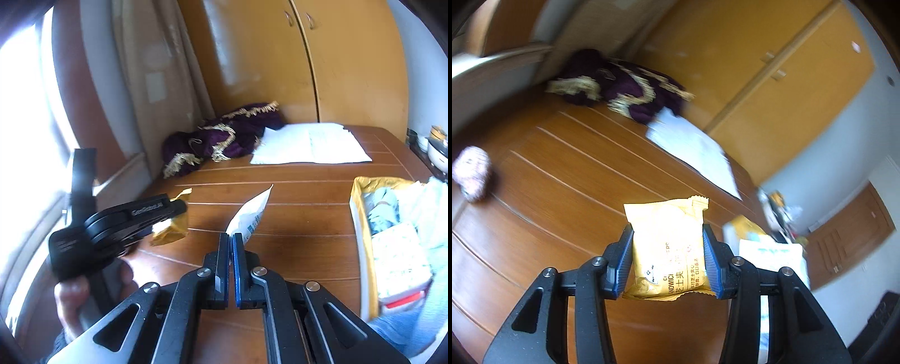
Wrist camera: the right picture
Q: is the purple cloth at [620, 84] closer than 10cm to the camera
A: no
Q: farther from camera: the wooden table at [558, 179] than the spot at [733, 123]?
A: no
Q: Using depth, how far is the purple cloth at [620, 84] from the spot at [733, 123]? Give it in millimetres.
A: 446mm
